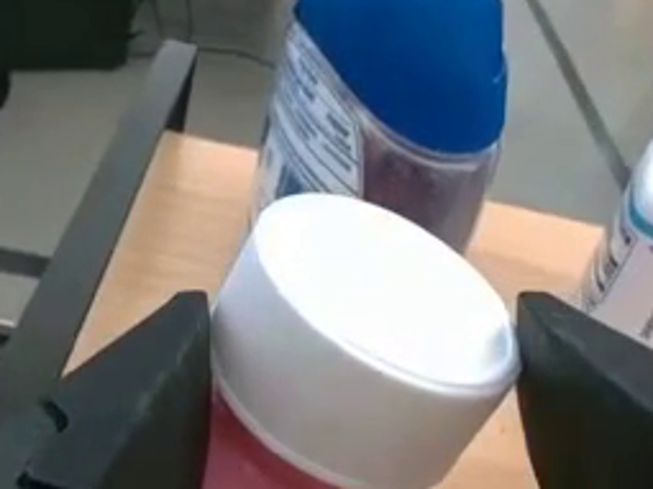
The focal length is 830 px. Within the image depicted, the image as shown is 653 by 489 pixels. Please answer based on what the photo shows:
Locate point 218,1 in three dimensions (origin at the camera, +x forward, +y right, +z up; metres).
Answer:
(2.876, -0.382, 0.863)

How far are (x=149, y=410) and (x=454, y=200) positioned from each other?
0.388 ft

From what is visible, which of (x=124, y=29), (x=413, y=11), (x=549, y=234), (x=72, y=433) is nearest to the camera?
(x=72, y=433)

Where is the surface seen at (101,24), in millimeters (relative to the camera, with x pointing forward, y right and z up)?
(2178, -608, 594)

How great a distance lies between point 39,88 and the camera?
217.6cm

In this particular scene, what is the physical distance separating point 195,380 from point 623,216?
14.2 cm

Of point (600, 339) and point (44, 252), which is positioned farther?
point (44, 252)

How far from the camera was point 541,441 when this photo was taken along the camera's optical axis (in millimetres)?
99

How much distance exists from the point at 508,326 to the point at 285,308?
0.03m

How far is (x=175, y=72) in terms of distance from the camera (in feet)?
0.81

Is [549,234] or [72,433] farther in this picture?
[549,234]

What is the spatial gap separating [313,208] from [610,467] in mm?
51

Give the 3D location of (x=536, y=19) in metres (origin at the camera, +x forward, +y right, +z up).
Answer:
(3.360, 0.853, 0.921)

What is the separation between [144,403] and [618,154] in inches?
104.92

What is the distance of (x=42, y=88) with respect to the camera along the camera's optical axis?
217.9 centimetres

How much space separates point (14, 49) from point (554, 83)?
1798 mm

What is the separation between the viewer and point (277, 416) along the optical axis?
9.7cm

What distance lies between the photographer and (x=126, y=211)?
186 millimetres

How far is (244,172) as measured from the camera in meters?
0.27

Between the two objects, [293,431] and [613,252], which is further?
[613,252]

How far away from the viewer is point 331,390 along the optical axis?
94 millimetres

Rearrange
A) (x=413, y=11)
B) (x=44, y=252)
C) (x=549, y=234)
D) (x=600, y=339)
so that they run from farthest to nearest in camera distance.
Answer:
(x=44, y=252)
(x=549, y=234)
(x=413, y=11)
(x=600, y=339)

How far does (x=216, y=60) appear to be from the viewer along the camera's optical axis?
2.46 metres
